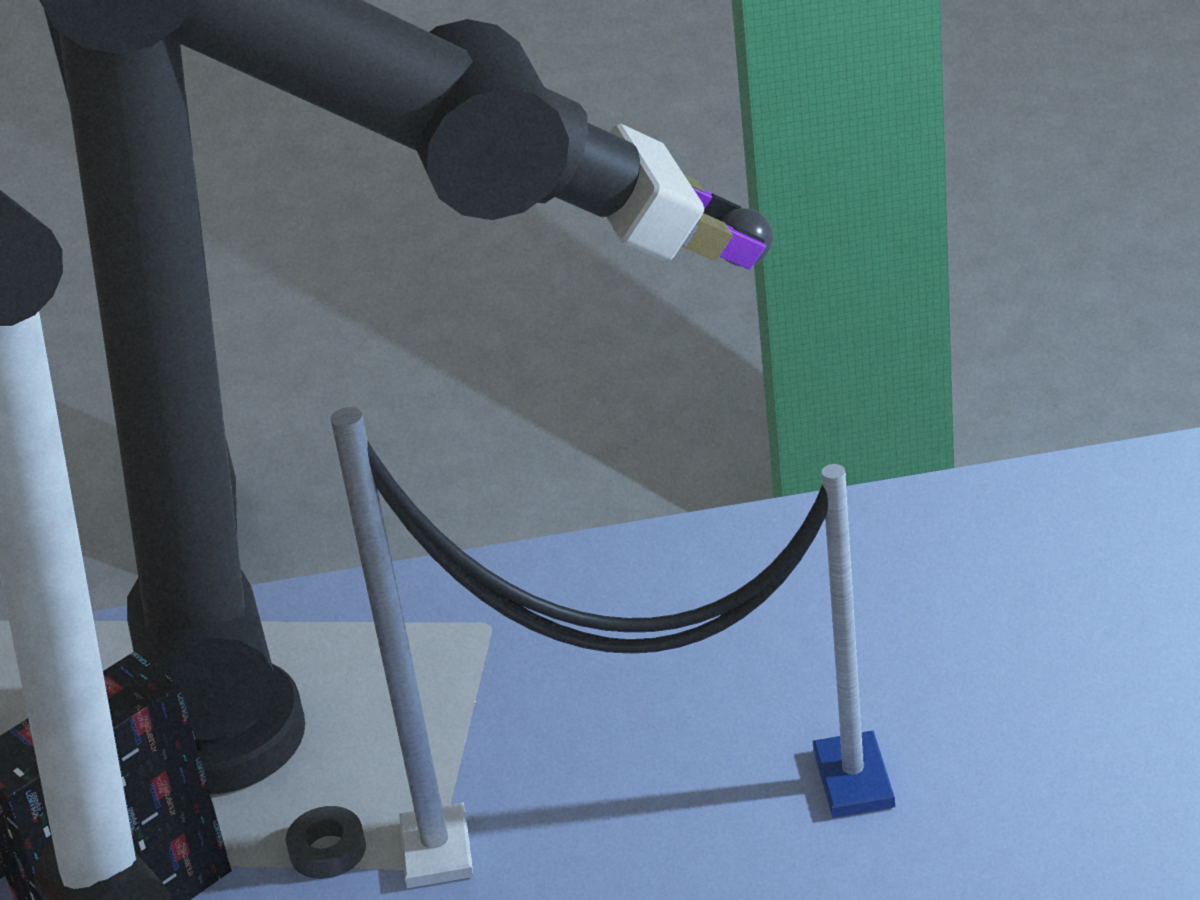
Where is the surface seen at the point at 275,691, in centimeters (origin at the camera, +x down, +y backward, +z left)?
(20.5, -216.0, 27.6)

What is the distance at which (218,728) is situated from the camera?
6.847ft

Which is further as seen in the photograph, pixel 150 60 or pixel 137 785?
pixel 137 785

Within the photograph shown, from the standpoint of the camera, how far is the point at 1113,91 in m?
4.458

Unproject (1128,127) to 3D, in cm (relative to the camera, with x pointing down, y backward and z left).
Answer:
(-55.3, -435.8, -90.6)

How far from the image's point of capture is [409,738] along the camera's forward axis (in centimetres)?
194.8

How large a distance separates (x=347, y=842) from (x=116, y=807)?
0.335 meters

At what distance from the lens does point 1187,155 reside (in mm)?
4267

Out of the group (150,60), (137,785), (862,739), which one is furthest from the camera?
(862,739)

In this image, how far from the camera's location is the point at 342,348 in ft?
13.386

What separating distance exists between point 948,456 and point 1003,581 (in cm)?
123.1

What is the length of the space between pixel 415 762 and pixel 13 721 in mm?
448

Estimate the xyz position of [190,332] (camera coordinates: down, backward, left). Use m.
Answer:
(-0.088, -1.894, 0.305)

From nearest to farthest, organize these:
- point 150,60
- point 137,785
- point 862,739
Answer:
1. point 150,60
2. point 137,785
3. point 862,739

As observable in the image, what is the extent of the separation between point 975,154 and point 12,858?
2.775 metres

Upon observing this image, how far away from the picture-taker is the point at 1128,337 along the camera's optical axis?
3.875 meters

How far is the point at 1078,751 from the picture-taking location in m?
2.051

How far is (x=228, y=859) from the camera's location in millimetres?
2037

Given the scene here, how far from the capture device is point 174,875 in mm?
2000

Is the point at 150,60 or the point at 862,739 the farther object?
the point at 862,739

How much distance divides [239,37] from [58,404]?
236.9cm

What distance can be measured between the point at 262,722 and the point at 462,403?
182.0cm
